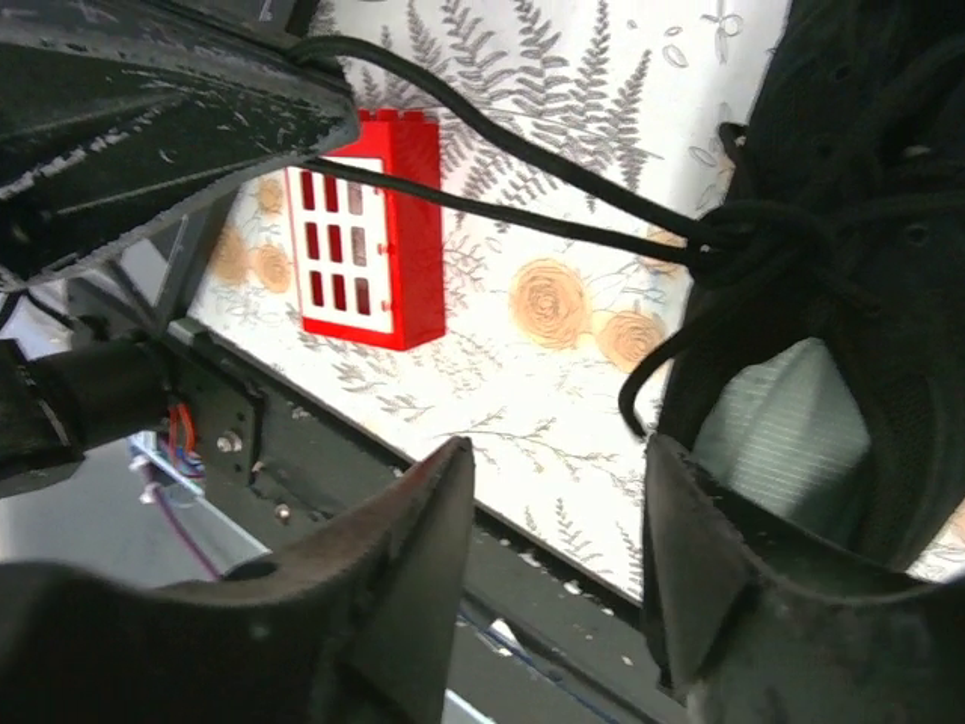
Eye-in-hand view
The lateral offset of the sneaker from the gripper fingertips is 8 centimeters right.
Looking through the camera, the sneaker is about 13 centimeters away.
